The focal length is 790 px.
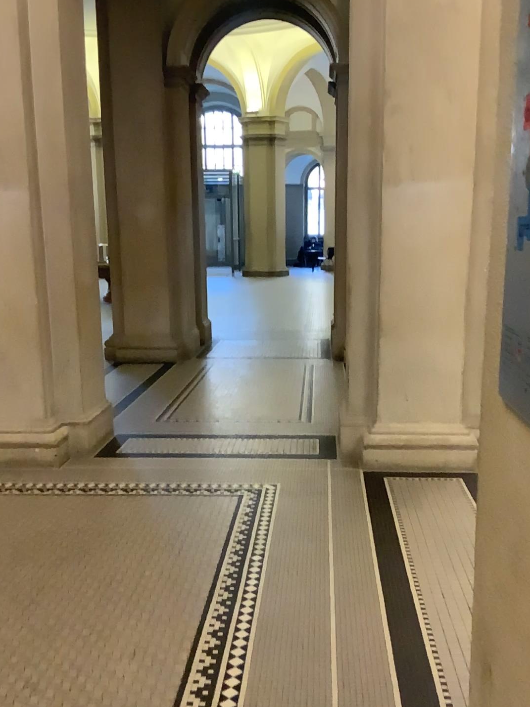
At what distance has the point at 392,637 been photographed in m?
2.85

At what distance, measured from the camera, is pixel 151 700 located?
2474 millimetres

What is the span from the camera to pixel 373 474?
15.6 ft

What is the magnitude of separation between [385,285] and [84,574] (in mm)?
2451

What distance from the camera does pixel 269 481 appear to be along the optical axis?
459 centimetres

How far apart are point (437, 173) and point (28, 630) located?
3334 mm

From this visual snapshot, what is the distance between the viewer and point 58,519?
13.4 ft

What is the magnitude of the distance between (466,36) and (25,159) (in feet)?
8.88

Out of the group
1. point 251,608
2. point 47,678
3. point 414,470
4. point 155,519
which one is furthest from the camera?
point 414,470

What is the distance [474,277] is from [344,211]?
0.91 meters

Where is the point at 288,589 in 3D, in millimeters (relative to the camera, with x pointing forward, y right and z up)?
(3252, 99, -983)

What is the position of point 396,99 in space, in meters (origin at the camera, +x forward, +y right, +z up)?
(4.62, 0.76, 1.47)

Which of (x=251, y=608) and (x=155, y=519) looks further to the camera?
(x=155, y=519)

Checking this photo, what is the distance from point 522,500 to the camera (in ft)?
4.34

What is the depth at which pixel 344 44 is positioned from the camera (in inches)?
187

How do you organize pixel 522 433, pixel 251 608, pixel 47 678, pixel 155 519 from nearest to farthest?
pixel 522 433, pixel 47 678, pixel 251 608, pixel 155 519

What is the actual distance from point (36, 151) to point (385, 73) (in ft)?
7.05

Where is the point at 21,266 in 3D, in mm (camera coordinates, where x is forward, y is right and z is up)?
(4946, -1501, 533)

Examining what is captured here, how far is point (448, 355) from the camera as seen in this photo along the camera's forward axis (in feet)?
16.2

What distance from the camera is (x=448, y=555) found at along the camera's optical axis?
3.54m

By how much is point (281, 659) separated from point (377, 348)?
2450 millimetres

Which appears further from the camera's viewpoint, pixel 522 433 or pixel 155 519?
pixel 155 519

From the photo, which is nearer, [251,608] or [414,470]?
[251,608]
